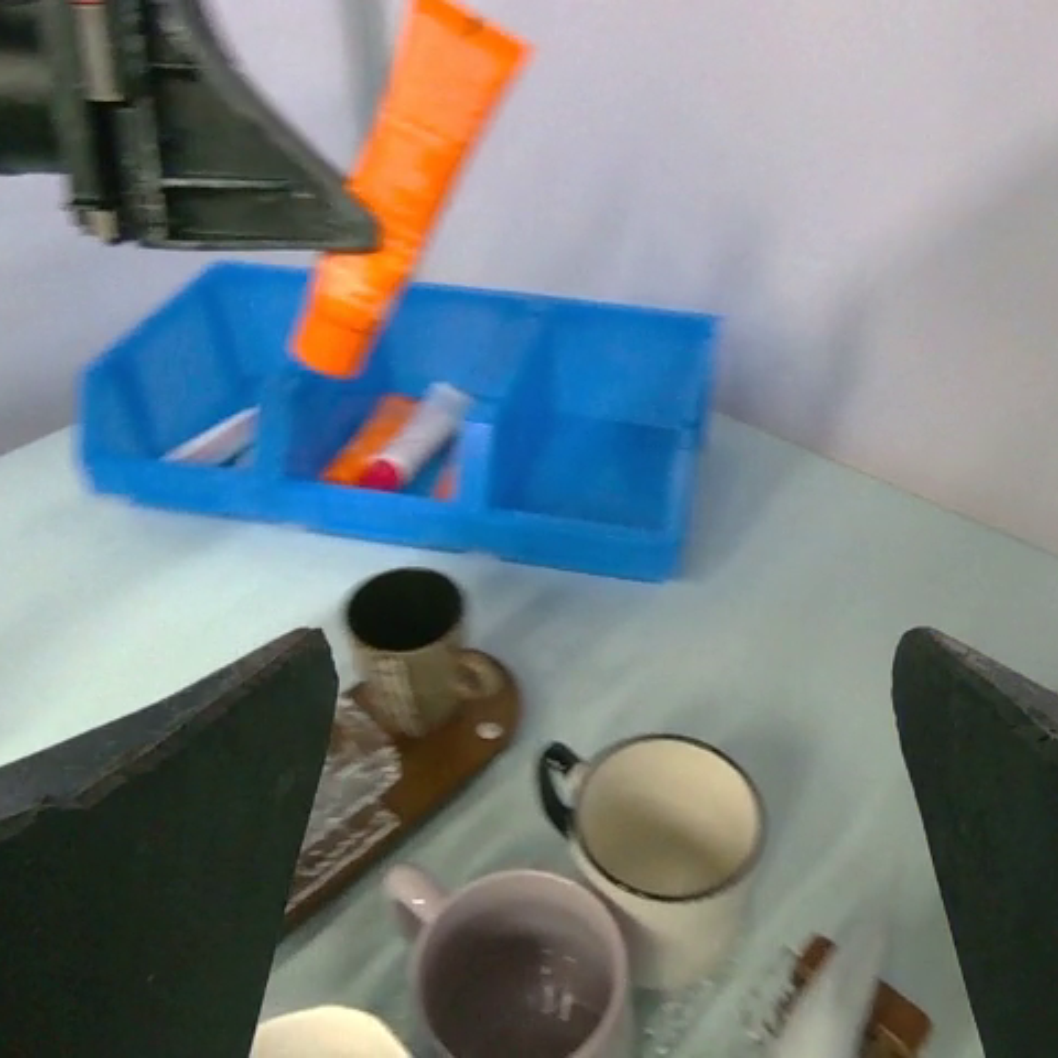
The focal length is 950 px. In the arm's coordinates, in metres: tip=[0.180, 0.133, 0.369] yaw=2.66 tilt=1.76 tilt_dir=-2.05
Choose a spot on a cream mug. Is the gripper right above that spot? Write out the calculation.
Cream mug: at (655, 805)
Where the gripper would land: below the image
Offset right in the image ≈ 0.021 m
Offset up in the image ≈ 0.173 m
Image right, in the arm's axes = (cos(yaw), sin(yaw)) = (cos(2.66), sin(2.66)) = (-0.886, 0.463)
Image up, in the arm's axes = (-sin(yaw), cos(yaw)) = (-0.463, -0.886)
Move = offset right · image right + offset up · image up = 0.021 · (-0.886, 0.463) + 0.173 · (-0.463, -0.886) = (-0.099, -0.144) m
Goal = tip + move = (0.180, 0.133) + (-0.099, -0.144) = (0.081, -0.011) m
Length of the move = √((-0.099)² + (-0.144)²) = 0.175 m
Lined up (within 0.02 m)? 0.175 ≥ 0.02, so no
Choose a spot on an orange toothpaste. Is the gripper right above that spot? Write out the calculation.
Orange toothpaste: at (459, 56)
Where the gripper would land: below the image
Offset right in the image ≈ -0.056 m
Offset up in the image ≈ 0.269 m
Image right, in the arm's axes = (cos(yaw), sin(yaw)) = (cos(2.66), sin(2.66)) = (-0.886, 0.463)
Image up, in the arm's axes = (-sin(yaw), cos(yaw)) = (-0.463, -0.886)
Move = offset right · image right + offset up · image up = -0.056 · (-0.886, 0.463) + 0.269 · (-0.463, -0.886) = (-0.075, -0.264) m
Goal = tip + move = (0.180, 0.133) + (-0.075, -0.264) = (0.105, -0.131) m
Length of the move = √((-0.075)² + (-0.264)²) = 0.274 m
Lined up (within 0.02 m)? 0.274 ≥ 0.02, so no
